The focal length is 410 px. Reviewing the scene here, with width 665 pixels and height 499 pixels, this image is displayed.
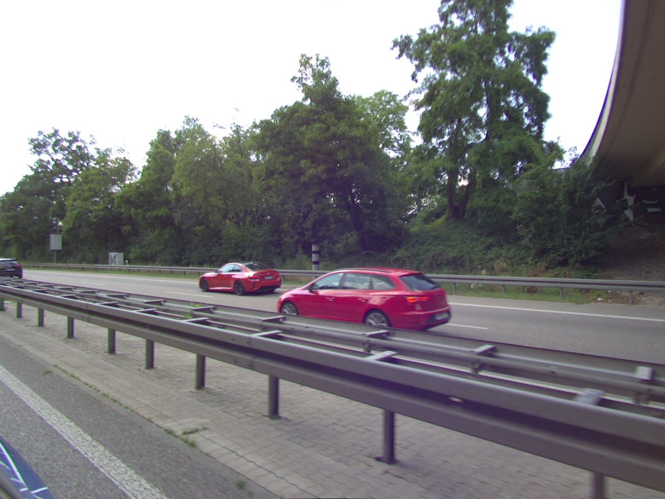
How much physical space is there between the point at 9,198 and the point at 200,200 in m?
41.7

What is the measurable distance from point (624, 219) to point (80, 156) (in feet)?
217

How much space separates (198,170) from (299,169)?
1015 centimetres

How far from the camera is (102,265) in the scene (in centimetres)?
4932

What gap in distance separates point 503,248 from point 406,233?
505cm

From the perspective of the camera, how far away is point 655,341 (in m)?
8.06

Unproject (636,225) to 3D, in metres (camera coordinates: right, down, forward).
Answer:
(12.01, -0.91, 16.29)

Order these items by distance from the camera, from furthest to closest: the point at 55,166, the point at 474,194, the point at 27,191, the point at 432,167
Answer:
the point at 55,166 > the point at 27,191 > the point at 432,167 > the point at 474,194

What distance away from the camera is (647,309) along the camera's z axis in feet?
40.3

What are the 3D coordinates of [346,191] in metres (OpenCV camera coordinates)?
(0.79, -3.31, 24.21)

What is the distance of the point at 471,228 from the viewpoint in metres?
23.7

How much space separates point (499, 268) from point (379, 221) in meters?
7.25

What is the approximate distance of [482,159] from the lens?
69.8ft

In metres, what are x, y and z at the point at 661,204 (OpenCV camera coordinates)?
(15.37, -2.04, 19.26)

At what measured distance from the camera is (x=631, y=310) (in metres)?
12.0

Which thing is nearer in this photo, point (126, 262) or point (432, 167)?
point (432, 167)

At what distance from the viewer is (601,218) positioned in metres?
16.9

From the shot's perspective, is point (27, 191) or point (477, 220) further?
point (27, 191)

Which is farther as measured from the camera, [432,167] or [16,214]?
[16,214]

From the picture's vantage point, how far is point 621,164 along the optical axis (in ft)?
57.7

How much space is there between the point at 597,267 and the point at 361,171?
11.3 meters

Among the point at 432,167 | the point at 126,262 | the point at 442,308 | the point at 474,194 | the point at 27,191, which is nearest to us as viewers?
the point at 442,308

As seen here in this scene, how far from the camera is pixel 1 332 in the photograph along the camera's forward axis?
8.40 metres
